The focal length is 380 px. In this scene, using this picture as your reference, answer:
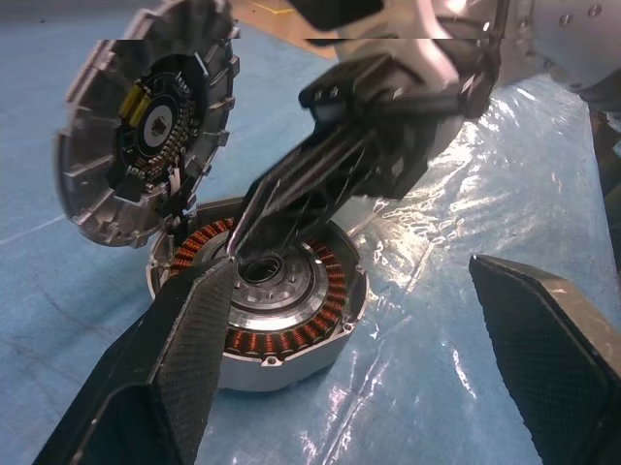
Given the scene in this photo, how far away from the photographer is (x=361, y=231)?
0.25 meters

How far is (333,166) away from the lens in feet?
0.47

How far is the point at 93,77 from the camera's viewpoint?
97mm

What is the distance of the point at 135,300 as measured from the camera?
0.564ft

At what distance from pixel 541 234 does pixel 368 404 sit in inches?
8.31

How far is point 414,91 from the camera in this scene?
14.7cm

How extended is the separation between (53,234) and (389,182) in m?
0.17

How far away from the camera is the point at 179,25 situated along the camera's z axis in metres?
0.11

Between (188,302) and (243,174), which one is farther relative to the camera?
(243,174)

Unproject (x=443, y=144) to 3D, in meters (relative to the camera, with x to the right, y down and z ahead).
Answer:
(0.057, -0.040, 0.168)

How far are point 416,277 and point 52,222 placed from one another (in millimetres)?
201

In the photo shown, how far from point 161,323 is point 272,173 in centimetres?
8.8

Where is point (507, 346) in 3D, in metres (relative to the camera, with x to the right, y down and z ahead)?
(0.043, 0.025, 0.084)

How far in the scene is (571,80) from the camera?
214mm

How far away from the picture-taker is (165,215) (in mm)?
162

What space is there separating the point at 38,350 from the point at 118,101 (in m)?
0.10

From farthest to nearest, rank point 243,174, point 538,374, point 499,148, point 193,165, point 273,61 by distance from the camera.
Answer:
point 273,61 > point 499,148 > point 243,174 > point 193,165 > point 538,374

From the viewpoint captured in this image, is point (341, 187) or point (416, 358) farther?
point (416, 358)

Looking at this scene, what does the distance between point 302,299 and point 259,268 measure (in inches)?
0.92

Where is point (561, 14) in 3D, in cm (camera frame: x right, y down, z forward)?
(12.0, -10.8, 18.5)

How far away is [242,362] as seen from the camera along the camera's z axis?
13.3 cm

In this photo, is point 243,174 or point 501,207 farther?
point 501,207

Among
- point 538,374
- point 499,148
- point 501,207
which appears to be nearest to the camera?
point 538,374
